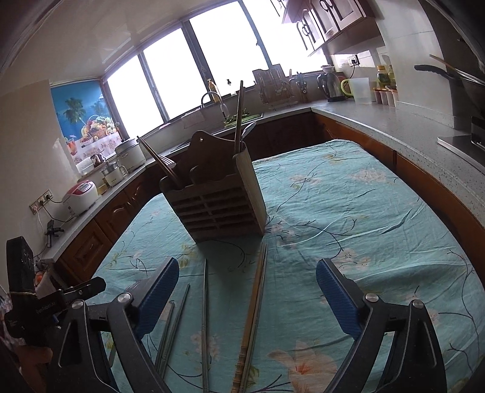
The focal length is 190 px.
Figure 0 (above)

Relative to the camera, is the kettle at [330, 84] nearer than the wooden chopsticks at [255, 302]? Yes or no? no
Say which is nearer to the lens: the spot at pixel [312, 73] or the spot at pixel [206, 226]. The spot at pixel [206, 226] is nearer the lens.
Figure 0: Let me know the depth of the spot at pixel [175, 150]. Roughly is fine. About 1.27 metres from the camera.
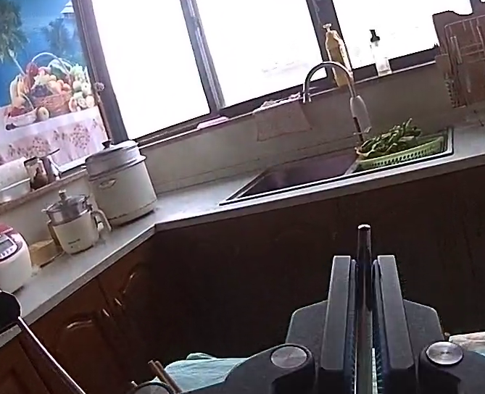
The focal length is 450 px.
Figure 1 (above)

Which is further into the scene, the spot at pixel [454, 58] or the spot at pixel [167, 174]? The spot at pixel [167, 174] lies farther out.
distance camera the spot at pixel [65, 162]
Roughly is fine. About 1.97 metres.
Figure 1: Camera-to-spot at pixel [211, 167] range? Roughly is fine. Roughly 1.91 metres from the viewpoint.
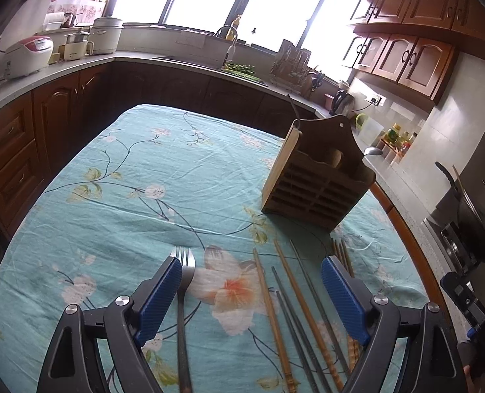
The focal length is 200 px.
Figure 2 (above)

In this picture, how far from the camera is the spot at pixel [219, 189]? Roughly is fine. Somewhere near 0.36 metres.
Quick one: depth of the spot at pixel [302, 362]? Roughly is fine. That's 0.18 metres.
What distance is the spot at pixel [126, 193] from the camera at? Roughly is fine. Looks like 0.28 metres.
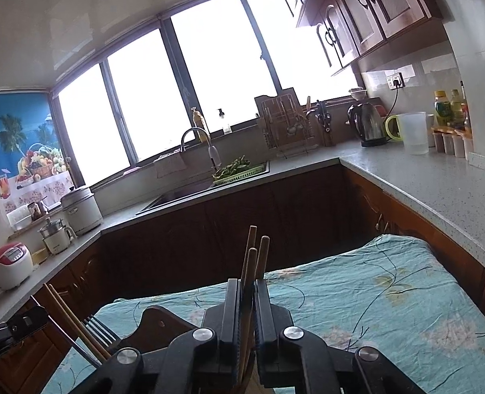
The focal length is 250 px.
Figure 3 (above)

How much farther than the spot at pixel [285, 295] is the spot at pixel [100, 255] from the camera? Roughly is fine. Approximately 0.82 metres.
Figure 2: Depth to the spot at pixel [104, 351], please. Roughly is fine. 0.13 metres, roughly.
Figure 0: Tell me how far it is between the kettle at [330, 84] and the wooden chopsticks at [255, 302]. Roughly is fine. approx 1.34 metres
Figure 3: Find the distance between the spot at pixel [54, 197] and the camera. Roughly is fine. Roughly 1.54 metres from the viewpoint.
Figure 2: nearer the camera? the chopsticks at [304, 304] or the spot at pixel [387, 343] The spot at pixel [387, 343] sits closer.
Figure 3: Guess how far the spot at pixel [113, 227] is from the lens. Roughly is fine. About 1.23 metres.
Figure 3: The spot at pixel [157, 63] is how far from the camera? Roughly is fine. Approximately 1.57 metres.
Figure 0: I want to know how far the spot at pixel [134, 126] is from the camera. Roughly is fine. The camera is 1.75 metres from the spot at pixel [134, 126].
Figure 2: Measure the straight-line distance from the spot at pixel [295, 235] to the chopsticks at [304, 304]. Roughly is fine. Just about 0.13 metres.
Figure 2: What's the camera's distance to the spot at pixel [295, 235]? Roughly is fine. About 0.35 metres from the camera.
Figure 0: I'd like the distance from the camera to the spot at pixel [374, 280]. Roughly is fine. Roughly 0.15 metres from the viewpoint.
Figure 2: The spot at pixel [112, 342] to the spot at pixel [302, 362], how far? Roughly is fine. About 0.22 metres apart.
